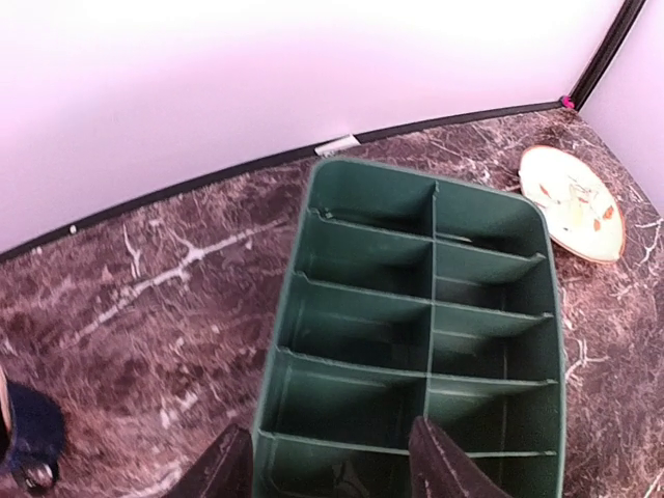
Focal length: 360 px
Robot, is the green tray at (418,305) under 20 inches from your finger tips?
Yes
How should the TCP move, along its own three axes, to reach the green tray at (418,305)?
Right 2.9 inches, down 2.7 inches, forward 6.9 inches
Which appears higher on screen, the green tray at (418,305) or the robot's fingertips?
The green tray at (418,305)
